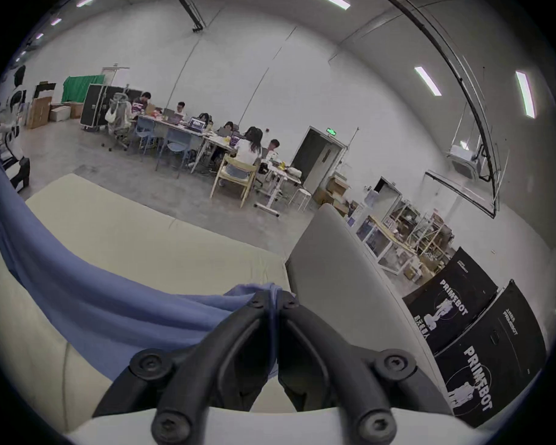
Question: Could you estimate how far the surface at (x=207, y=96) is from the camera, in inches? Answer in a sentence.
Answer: The surface at (x=207, y=96) has a depth from the camera of 159.4 in.

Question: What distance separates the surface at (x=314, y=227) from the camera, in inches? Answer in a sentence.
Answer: From where the picture was taken, the surface at (x=314, y=227) is about 40.6 in away.

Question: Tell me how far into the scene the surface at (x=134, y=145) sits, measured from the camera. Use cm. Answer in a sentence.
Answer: The surface at (x=134, y=145) appears at a camera distance of 280.9 cm.

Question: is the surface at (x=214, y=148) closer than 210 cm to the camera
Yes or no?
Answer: no

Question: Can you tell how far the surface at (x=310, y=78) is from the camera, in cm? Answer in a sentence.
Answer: The depth of the surface at (x=310, y=78) is 416.5 cm.

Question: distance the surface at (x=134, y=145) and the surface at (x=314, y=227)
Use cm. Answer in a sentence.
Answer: The distance from the surface at (x=134, y=145) to the surface at (x=314, y=227) is 436.3 cm.

